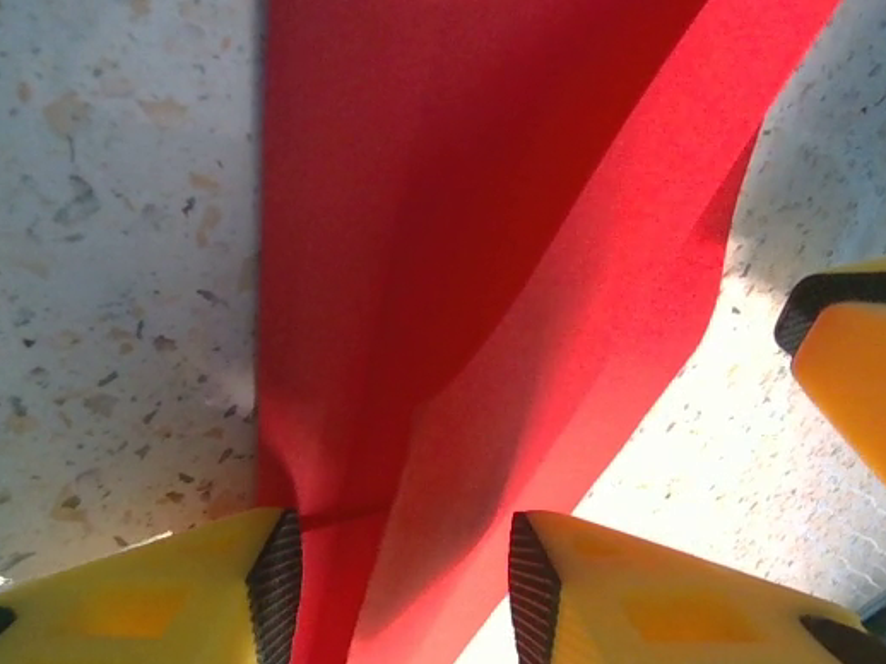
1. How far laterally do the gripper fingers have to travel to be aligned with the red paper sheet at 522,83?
Right 15 mm
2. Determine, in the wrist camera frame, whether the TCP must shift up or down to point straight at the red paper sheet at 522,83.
Up
